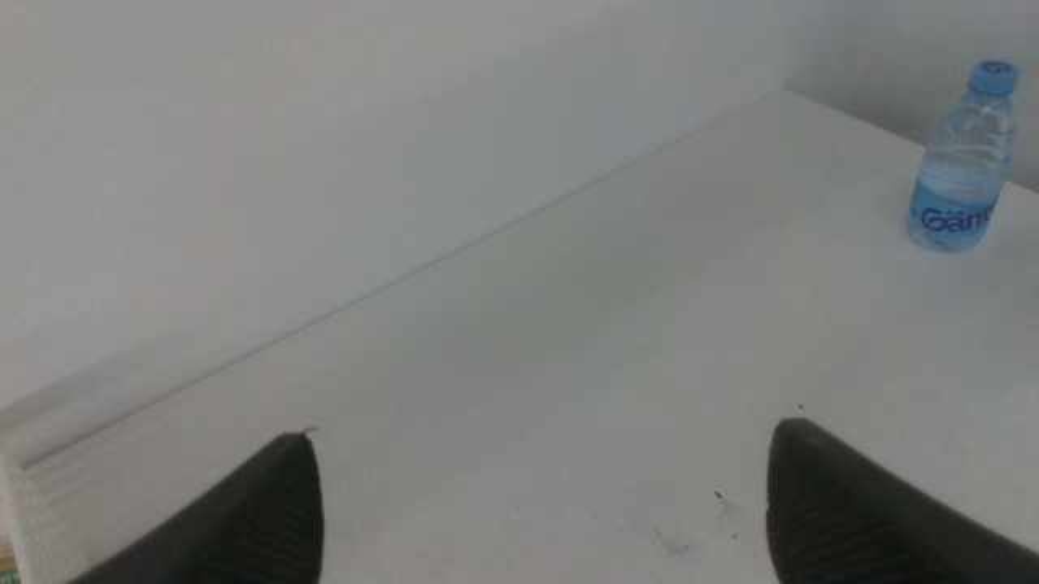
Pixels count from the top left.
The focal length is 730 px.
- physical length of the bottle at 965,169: 15.9cm
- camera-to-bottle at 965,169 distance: 57.3cm
